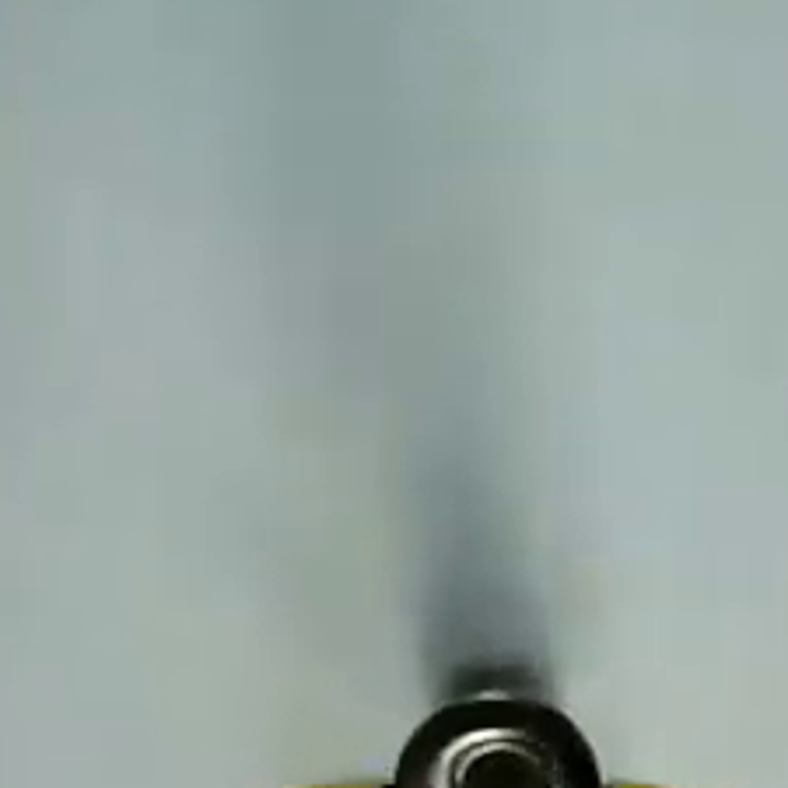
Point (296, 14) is 0.0 centimetres above the table.
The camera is 19.1 centimetres above the table.
